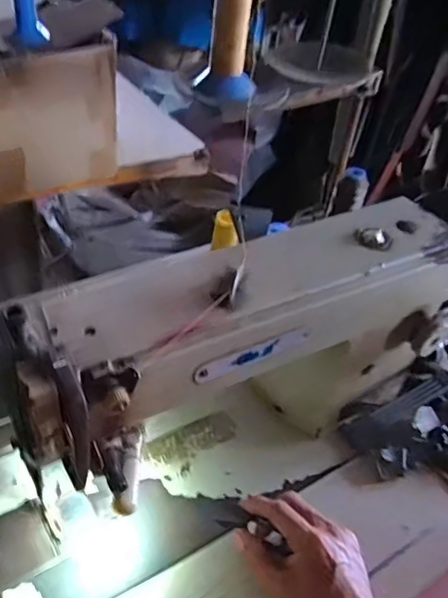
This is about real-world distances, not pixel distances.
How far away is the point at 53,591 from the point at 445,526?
14.56 inches

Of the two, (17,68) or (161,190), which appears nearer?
(17,68)

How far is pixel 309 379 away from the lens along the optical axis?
0.524 metres

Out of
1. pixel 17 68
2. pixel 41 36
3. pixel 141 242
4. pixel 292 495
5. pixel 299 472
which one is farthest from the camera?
pixel 141 242

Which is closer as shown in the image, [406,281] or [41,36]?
[406,281]

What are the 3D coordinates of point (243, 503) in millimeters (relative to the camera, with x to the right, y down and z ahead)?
(17, 181, 452)

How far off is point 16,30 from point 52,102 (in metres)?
0.146

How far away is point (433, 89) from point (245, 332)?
67.9cm

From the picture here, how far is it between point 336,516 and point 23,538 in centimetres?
29.6

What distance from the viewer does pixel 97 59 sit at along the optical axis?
785 millimetres

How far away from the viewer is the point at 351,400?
550 millimetres

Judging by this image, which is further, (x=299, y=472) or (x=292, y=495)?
(x=299, y=472)

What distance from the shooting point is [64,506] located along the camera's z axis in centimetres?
45.8

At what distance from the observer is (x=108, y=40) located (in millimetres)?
802

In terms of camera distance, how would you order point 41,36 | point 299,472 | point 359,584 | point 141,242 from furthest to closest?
point 141,242, point 41,36, point 299,472, point 359,584

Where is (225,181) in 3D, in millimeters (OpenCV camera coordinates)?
(3, -369, 1697)

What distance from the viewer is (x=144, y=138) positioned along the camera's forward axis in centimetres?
133.4

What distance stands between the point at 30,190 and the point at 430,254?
619mm

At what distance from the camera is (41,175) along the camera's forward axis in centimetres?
82.0

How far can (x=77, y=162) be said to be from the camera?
831mm

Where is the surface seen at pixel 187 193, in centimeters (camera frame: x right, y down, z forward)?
(-11.3, -32.0, 162.7)

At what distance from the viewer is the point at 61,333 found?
1.065ft

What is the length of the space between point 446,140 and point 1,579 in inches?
37.95
